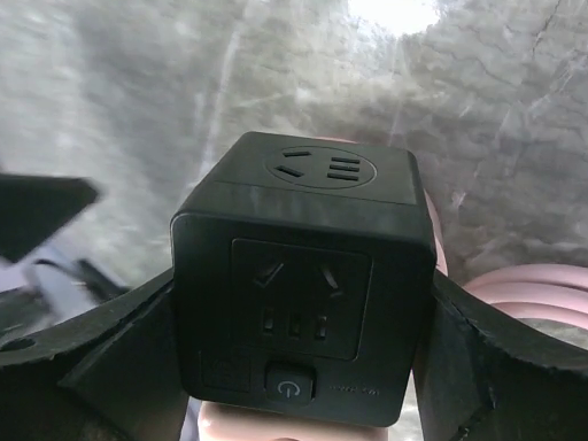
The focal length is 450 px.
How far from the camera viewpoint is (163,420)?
11.0 centimetres

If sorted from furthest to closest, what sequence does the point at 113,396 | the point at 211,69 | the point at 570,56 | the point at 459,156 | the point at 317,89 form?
the point at 211,69
the point at 317,89
the point at 459,156
the point at 570,56
the point at 113,396

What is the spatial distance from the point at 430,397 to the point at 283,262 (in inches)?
1.90

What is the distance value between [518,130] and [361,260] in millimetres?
91

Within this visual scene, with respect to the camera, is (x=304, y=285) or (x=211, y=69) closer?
(x=304, y=285)

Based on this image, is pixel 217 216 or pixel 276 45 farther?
pixel 276 45

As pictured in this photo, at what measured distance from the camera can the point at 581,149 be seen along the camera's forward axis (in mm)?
139

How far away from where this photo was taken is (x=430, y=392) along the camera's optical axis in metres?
0.106

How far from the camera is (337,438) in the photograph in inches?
4.97

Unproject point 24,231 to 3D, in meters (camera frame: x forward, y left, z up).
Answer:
(0.260, 0.150, -0.006)

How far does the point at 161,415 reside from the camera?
108 mm

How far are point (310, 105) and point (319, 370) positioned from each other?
12.5cm

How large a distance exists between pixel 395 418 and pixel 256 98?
0.157 m

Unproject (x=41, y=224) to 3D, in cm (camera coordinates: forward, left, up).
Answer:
(25.9, 14.1, -0.2)

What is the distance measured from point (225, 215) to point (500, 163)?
11.0cm

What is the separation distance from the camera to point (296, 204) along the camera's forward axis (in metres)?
0.102

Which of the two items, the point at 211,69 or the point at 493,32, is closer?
the point at 493,32

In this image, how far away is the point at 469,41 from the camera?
14.2 cm

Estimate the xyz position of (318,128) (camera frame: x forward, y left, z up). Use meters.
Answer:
(0.205, -0.011, 0.042)

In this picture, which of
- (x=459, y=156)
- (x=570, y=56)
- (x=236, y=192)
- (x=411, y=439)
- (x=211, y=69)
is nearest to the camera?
(x=236, y=192)

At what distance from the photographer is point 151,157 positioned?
31.5 centimetres

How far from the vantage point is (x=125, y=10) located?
243mm

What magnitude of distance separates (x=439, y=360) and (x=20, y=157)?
517 millimetres
